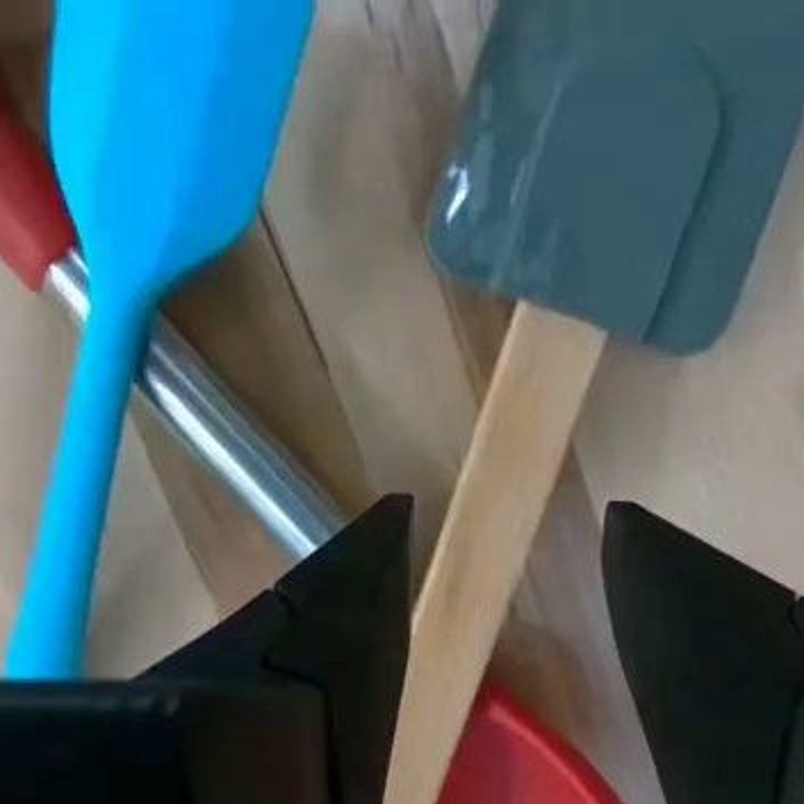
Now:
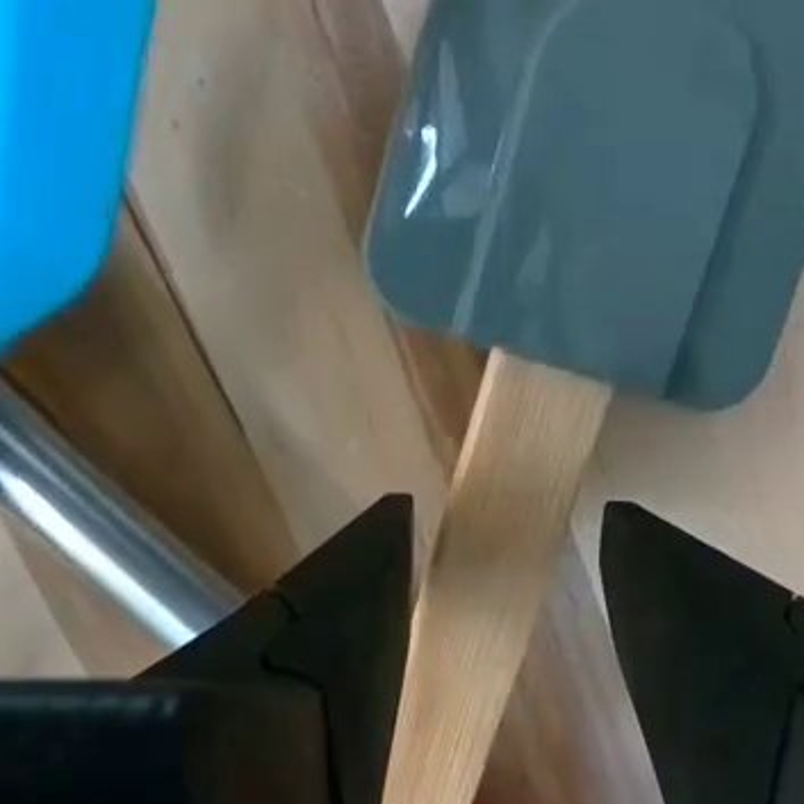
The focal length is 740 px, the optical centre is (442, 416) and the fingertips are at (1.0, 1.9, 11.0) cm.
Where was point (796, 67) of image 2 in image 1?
[748, 103]
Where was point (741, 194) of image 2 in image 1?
[707, 191]
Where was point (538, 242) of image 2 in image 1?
[553, 226]
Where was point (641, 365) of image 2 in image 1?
[629, 315]
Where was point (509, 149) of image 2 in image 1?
[531, 164]
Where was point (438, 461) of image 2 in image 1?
[472, 392]
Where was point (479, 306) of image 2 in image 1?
[509, 267]
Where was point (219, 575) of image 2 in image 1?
[308, 481]
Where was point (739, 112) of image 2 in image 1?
[704, 135]
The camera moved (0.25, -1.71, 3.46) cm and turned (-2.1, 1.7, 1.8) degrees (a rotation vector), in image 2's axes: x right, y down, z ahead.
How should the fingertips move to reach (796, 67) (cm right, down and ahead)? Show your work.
Match in image 1: (748, 103)
Lens distortion: small
With the camera's turn undone = (748, 103) rotated by (2.1, -1.7, -1.8) degrees = (717, 65)
Parallax in x = 717 - 796 = -79 px
Pixels from centre = 717 - 442 = 275 px
Depth = (focal length * move right - pixels from centre * move ahead) / parallax = (740 * 0.25 - 275 * 3.46) / (-79) = (185 - 951.5) / (-79) = -766.5 / (-79) = 9.7 cm
Right of the camera = (x - centre x) * depth / focal length = (796 - 442) * 9.7 / 740 = 4.6 cm
Down from the camera = (y - centre y) * depth / focal length = (67 - 416) * 9.7 / 740 = -4.6 cm
From the fingertips = (right, down, depth) - fingertips = (4.6, -4.6, 9.7) - (1.0, 1.9, 11.0) = (3.6, -6.5, -1.3) cm
Would closing now pinch that exact spot? no
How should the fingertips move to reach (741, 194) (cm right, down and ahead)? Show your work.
Match in image 1: (707, 191)
Lens distortion: small
With the camera's turn undone = (707, 191) rotated by (2.1, -1.7, -1.8) degrees = (678, 156)
Parallax in x = 678 - 741 = -63 px
Pixels from centre = 678 - 442 = 236 px
Depth = (focal length * move right - pixels from centre * move ahead) / parallax = (740 * 0.25 - 236 * 3.46) / (-63) = (185 - 816.56) / (-63) = -631.56 / (-63) = 10.0 cm
Right of the camera = (x - centre x) * depth / focal length = (741 - 442) * 10.0 / 740 = 4.0 cm
Down from the camera = (y - centre y) * depth / focal length = (194 - 416) * 10.0 / 740 = -3.0 cm
From the fingertips = (right, down, depth) - fingertips = (4.0, -3.0, 10.0) - (1.0, 1.9, 11.0) = (3.0, -4.9, -1.0) cm
Would closing now pinch that exact spot? no
